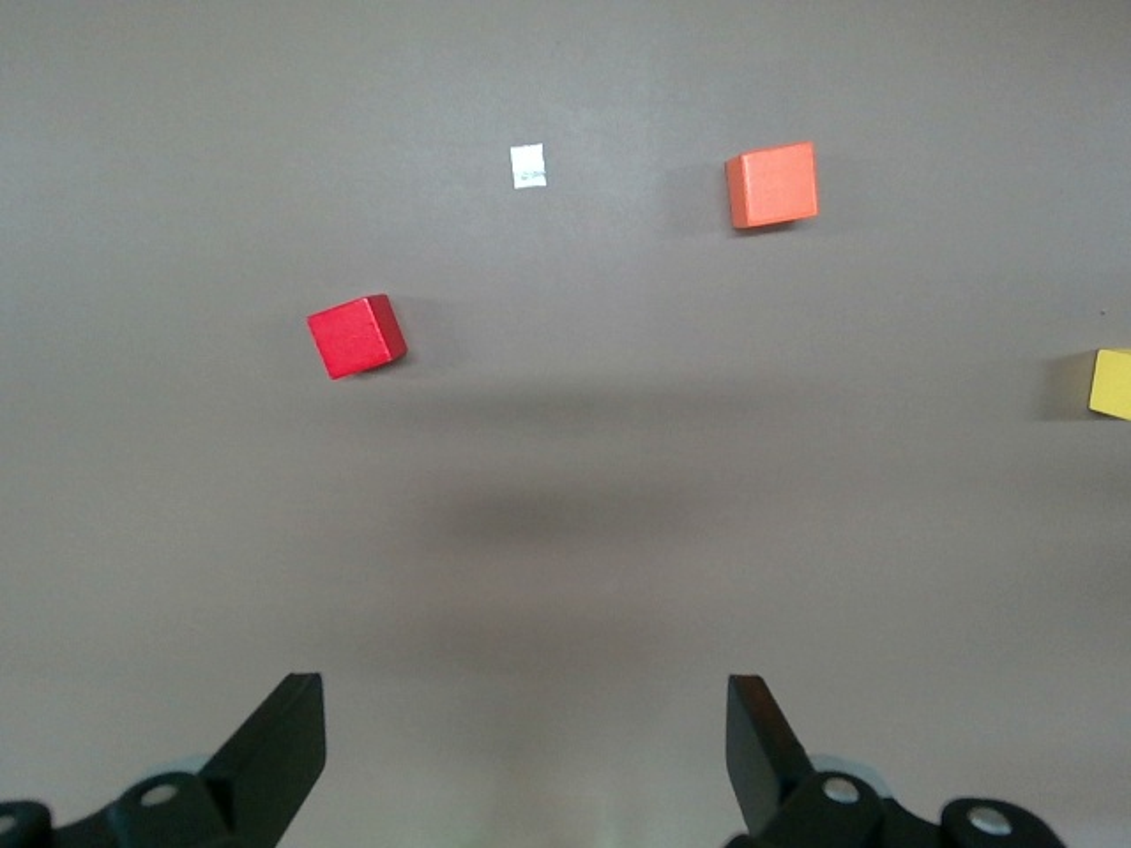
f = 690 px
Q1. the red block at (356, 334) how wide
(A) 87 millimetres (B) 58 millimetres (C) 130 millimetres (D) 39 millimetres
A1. (B) 58 millimetres

